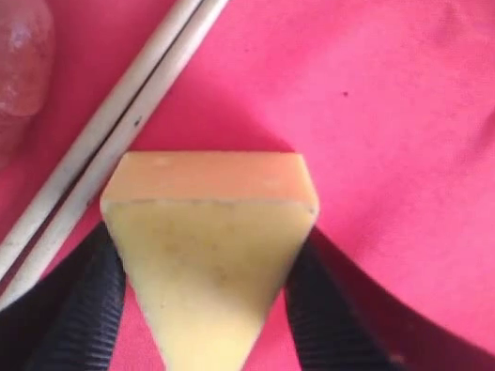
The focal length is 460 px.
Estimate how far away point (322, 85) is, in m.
0.128
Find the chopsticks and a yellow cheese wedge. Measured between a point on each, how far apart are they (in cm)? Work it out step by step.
Chopsticks: at (140, 108), depth ≈ 13.4 cm
Yellow cheese wedge: at (209, 240), depth ≈ 10.7 cm
Gap in the image plane ≈ 3.7 cm
Depth gap = 13.4 - 10.7 = 2.7 cm
Straight-line distance = sqrt(gap in the image plane^2 + depth gap^2) = sqrt(3.7^2 + 2.7^2) = 4.6 cm
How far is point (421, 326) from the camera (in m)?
0.073
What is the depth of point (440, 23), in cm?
12.0
